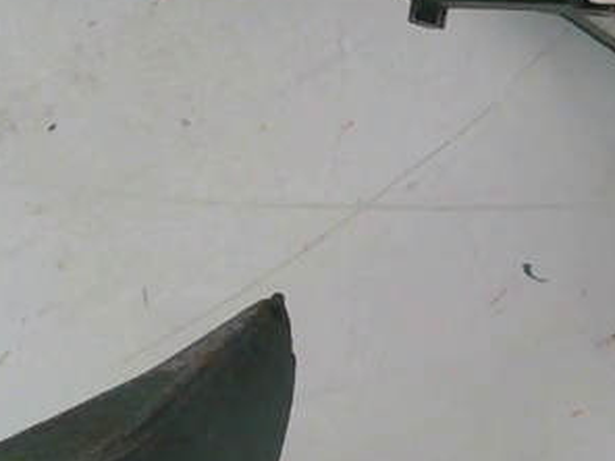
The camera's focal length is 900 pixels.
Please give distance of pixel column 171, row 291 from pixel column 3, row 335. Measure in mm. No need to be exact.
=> 65
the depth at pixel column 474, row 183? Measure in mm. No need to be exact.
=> 390
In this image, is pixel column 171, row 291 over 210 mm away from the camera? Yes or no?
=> Yes.
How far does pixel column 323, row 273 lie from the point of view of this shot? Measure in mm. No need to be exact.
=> 385
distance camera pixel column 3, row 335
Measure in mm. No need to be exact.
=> 389
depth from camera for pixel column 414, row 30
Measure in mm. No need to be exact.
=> 408
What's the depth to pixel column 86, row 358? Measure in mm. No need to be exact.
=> 385
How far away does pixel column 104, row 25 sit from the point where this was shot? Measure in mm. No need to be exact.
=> 417
